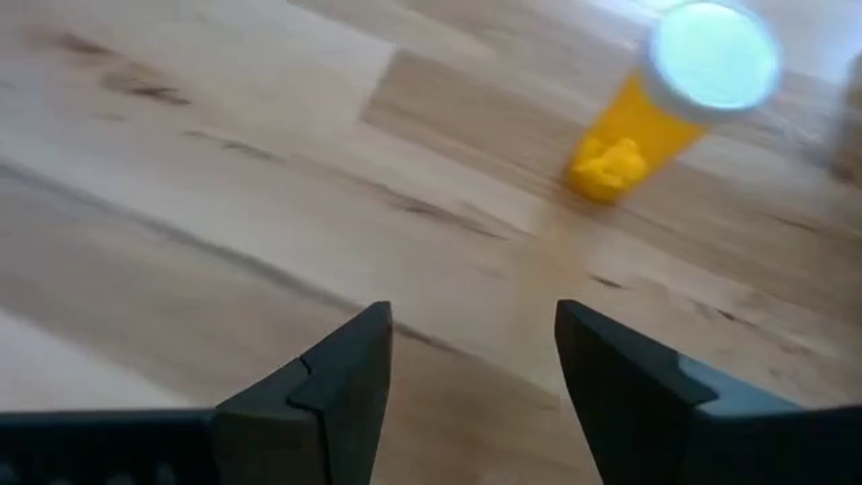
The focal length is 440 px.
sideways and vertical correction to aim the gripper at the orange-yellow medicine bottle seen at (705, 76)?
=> Just 4 cm to the right and 6 cm up.
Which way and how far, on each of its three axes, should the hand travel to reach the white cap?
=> 4 cm to the right, 6 cm up and 0 cm forward, relative to the hand.
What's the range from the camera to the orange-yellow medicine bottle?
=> 9 cm.
